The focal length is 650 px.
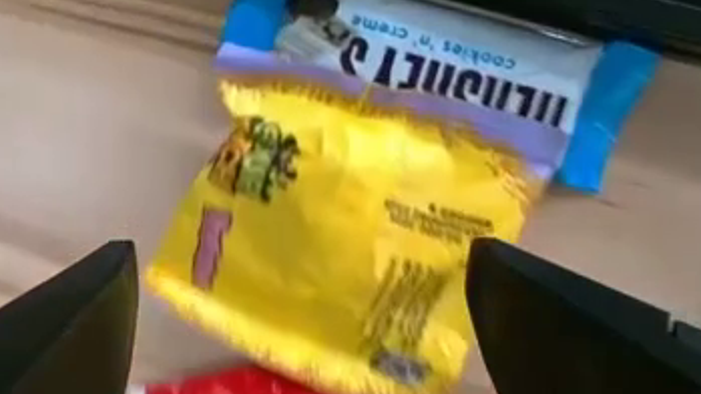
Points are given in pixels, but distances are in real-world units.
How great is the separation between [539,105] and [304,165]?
5.4 cm

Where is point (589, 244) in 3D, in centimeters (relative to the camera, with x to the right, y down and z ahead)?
(5.5, 1.1, 16.3)

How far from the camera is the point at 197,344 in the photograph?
6.66 inches

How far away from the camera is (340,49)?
0.148 m

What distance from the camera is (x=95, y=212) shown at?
167mm

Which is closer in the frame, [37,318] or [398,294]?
[37,318]

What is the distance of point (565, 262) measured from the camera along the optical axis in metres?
0.163

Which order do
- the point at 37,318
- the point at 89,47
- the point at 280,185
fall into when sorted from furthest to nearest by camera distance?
the point at 89,47 → the point at 280,185 → the point at 37,318

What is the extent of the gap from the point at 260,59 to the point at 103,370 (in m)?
0.083

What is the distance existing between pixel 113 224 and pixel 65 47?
49 mm

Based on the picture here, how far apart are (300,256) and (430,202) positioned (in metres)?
0.031

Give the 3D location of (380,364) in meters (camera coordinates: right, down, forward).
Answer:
(0.006, 0.038, 0.156)

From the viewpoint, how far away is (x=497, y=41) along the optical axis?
0.149 metres

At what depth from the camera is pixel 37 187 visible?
0.547ft

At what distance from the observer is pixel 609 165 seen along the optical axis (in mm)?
160

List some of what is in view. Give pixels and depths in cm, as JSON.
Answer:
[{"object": "blue bar", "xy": [428, 59], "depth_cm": 14.8}, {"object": "yellow packet", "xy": [348, 246], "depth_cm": 14.7}]

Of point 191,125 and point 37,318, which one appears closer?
point 37,318

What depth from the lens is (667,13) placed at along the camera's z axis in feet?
0.463
